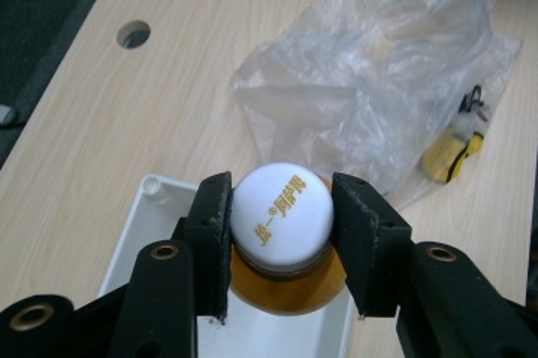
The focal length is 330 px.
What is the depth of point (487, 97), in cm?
35.2
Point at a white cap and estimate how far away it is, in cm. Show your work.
Pixel: (281, 217)
Endpoints: (281, 163), (281, 273)
Size in the image = 273 − 163 = 110 px
Real size ≈ 3.2 cm
Distance from the camera = focal length × real size ÷ size in the image = 330 × 3.2 ÷ 110 = 9.6 cm
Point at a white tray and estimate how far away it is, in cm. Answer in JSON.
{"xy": [259, 334], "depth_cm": 32.2}
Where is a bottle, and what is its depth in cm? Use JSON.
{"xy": [287, 272], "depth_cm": 9.4}
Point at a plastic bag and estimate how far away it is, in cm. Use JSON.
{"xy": [353, 90], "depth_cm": 29.1}
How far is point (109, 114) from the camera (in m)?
0.421
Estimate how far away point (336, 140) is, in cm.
27.9
